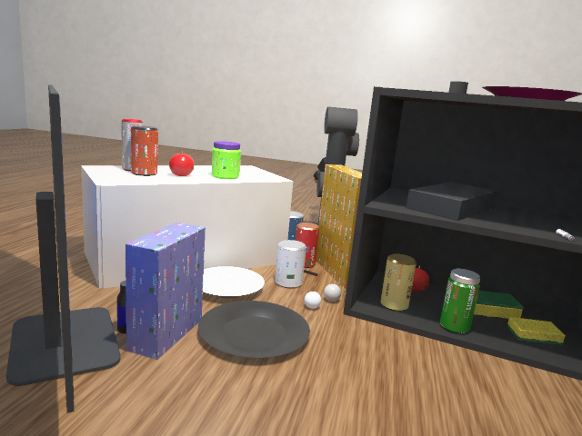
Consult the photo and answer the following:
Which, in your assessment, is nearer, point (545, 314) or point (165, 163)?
point (545, 314)

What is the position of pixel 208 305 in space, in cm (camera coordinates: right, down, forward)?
(-18.8, 20.1, 98.9)

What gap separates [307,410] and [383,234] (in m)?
0.645

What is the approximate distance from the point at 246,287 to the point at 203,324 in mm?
231

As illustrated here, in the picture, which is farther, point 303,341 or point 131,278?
point 303,341

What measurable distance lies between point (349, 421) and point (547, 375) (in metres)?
0.442

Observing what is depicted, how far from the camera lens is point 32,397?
2.148 ft

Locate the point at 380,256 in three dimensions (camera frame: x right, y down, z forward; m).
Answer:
(0.257, 0.111, 1.242)

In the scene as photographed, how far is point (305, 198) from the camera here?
2.186 meters

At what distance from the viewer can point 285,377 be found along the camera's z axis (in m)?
0.758

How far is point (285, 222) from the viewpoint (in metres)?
1.248

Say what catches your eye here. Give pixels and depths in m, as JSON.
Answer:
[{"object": "plate", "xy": [532, 93], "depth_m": 0.807}, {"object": "can", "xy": [144, 150], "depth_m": 1.088}, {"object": "box", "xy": [164, 287], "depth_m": 0.754}]

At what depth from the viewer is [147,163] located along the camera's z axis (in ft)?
3.610

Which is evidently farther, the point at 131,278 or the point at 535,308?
the point at 535,308

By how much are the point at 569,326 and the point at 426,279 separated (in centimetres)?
33.8

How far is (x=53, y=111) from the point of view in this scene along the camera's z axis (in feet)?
1.411

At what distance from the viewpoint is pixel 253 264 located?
123.0cm

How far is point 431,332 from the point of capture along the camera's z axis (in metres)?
0.932
